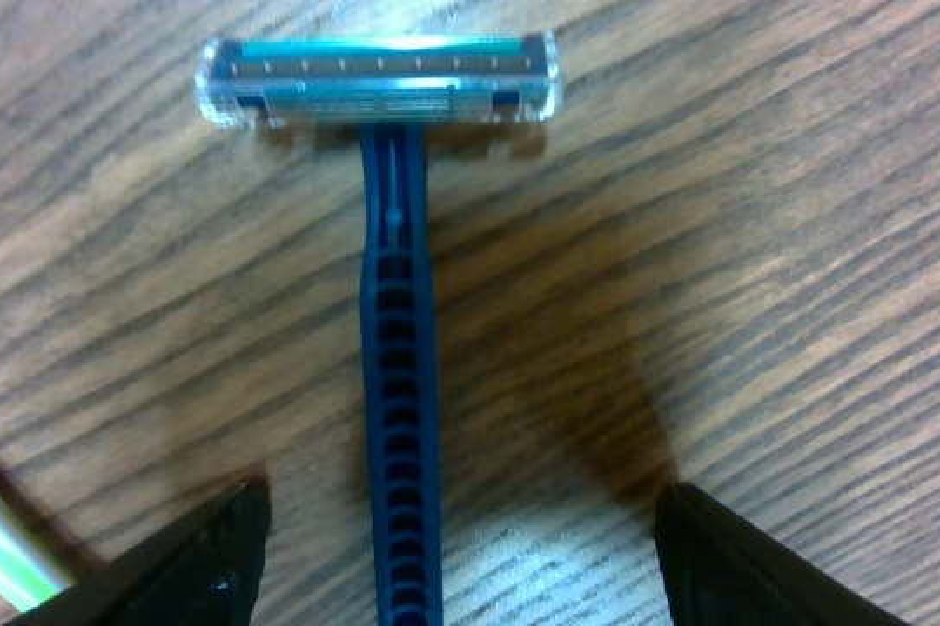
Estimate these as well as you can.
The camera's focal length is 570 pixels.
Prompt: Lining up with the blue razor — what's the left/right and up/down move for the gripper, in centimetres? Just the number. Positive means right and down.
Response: -0.7, -6.7

